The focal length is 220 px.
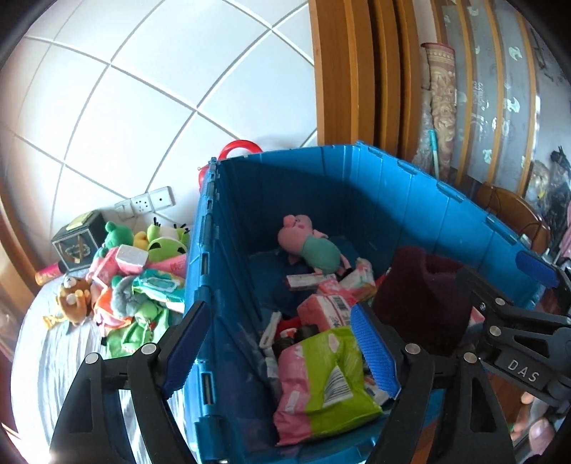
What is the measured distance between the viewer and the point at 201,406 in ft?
0.291

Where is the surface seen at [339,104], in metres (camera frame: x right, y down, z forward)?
(0.212, -0.504, 0.663)

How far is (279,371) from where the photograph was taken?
23.0cm

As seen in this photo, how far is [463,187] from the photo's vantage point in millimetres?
982

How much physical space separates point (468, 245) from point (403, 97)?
78.3 cm

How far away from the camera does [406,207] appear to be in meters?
0.402

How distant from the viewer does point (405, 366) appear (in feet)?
0.207

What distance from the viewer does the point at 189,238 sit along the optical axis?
2.269 feet

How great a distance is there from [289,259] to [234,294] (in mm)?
368

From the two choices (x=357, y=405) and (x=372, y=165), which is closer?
(x=357, y=405)

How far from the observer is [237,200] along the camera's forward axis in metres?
0.563

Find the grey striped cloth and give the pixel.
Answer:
(46,357)

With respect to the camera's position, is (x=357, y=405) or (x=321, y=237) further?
(x=321, y=237)

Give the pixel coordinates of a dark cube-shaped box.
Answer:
(74, 243)

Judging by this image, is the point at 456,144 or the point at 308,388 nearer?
the point at 308,388

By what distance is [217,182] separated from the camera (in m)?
0.371

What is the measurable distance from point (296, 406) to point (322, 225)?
553 millimetres

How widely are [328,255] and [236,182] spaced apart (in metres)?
0.292

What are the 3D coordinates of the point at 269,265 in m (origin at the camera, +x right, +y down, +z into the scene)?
(-0.034, 0.062, 0.616)
